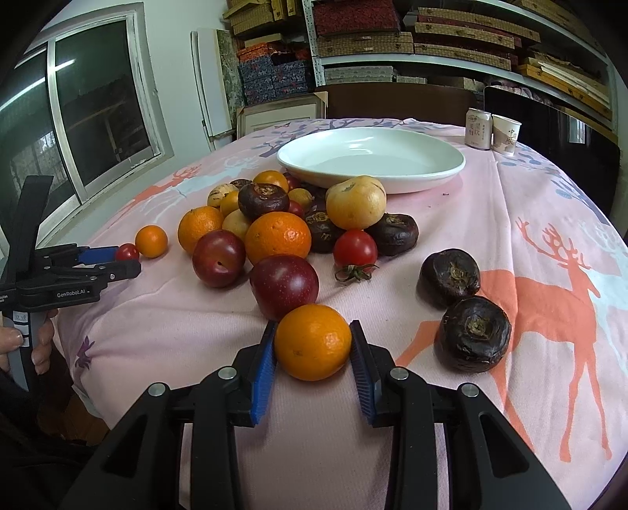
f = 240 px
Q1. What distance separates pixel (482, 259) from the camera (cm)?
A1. 15.4

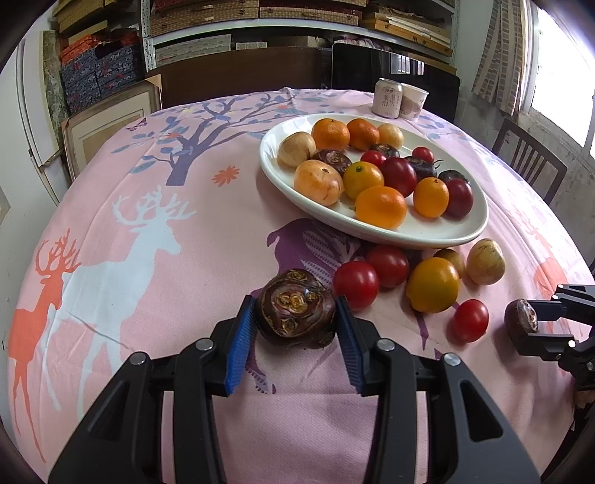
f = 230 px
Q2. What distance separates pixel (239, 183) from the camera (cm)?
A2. 22.6

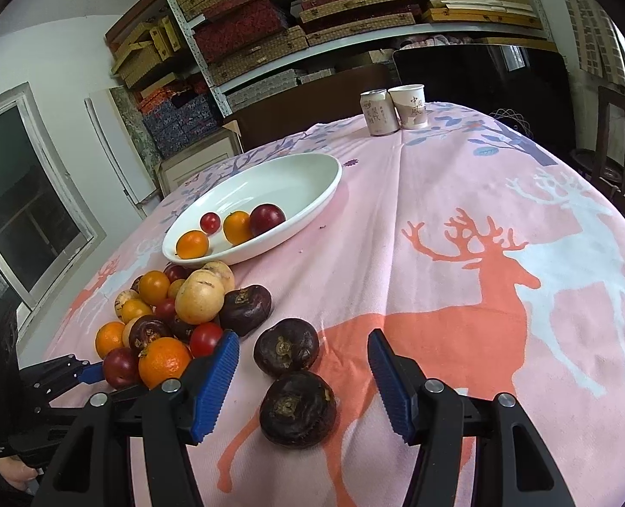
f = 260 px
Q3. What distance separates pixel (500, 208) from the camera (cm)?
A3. 19.2

